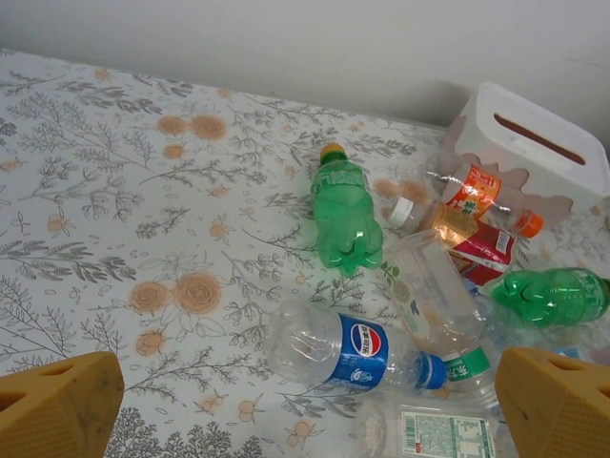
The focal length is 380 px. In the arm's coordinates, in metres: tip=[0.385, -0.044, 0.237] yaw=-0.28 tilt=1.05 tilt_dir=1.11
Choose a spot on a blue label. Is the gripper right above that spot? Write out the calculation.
Blue label: pixel (363, 360)
Where the gripper would land: (223, 439)
Gap right in the image ≈ 0.095 m
Gap up in the image ≈ 0.050 m
Image right, in the arm's axes = (cos(yaw), sin(yaw)) = (cos(-0.28), sin(-0.28)) = (0.961, -0.276)
Image up, in the arm's axes = (-sin(yaw), cos(yaw)) = (0.276, 0.961)
Move = gap right × image right + gap up × image up = 0.095 × (0.961, -0.276) + 0.050 × (0.276, 0.961) = (0.105, 0.022) m
Goal = tip + move = (0.385, -0.044) + (0.105, 0.022) = (0.490, -0.022) m
Distance to move = √(0.105² + 0.022²) = 0.107 m
Lined up (within 0.02 m)? 0.107 ≥ 0.02, so no
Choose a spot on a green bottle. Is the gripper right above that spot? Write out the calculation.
Green bottle: pixel (350, 238)
Where the gripper would land: (223, 439)
Gap right in the image ≈ 0.090 m
Gap up in the image ≈ 0.154 m
Image right, in the arm's axes = (cos(yaw), sin(yaw)) = (cos(-0.28), sin(-0.28)) = (0.961, -0.276)
Image up, in the arm's axes = (-sin(yaw), cos(yaw)) = (0.276, 0.961)
Move = gap right × image right + gap up × image up = 0.090 × (0.961, -0.276) + 0.154 × (0.276, 0.961) = (0.129, 0.123) m
Goal = tip + move = (0.385, -0.044) + (0.129, 0.123) = (0.514, 0.079) m
Distance to move = √(0.129² + 0.123²) = 0.178 m
Lined up (within 0.02 m)? 0.178 ≥ 0.02, so no
